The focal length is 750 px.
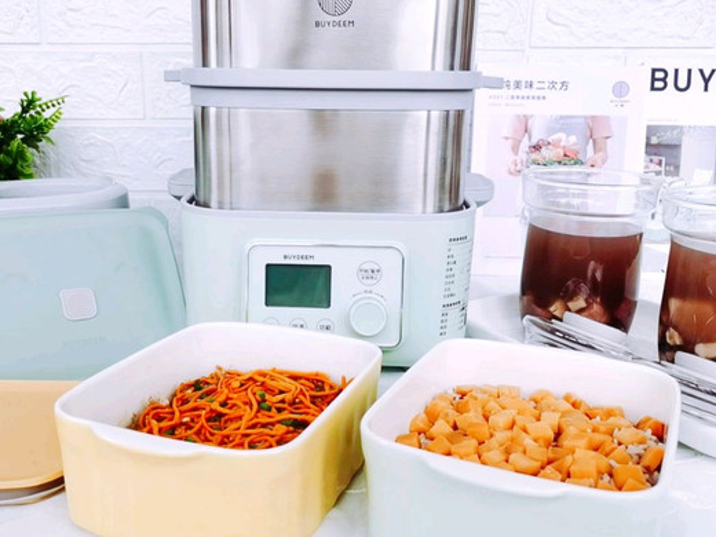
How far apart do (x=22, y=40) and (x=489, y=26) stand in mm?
595

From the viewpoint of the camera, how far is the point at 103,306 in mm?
706

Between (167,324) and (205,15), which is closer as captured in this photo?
(205,15)

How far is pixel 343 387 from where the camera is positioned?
55 centimetres

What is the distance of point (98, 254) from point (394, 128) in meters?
0.32

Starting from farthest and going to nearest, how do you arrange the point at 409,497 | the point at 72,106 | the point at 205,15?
the point at 72,106 > the point at 205,15 > the point at 409,497

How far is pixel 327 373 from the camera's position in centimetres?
58

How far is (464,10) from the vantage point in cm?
61

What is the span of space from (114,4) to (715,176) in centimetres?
80

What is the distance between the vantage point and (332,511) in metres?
0.49

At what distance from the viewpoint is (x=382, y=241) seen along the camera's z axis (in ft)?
2.11

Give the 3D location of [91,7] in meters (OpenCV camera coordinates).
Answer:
(-0.34, -0.33, 0.93)

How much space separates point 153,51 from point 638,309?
66 cm

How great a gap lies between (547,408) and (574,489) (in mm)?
146

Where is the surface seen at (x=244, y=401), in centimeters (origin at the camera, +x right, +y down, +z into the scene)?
(-8, 9, 53)

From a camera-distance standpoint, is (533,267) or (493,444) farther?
(533,267)

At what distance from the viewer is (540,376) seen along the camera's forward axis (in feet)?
1.82

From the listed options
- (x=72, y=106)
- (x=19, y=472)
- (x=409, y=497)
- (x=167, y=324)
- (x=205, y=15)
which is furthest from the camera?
(x=72, y=106)

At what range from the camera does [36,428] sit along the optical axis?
21.7 inches

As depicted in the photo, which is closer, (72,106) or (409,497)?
(409,497)

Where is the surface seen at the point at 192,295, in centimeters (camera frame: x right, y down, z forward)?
(-15, 2, 67)

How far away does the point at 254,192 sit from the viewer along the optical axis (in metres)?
0.64

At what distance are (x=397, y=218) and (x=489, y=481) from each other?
0.99ft
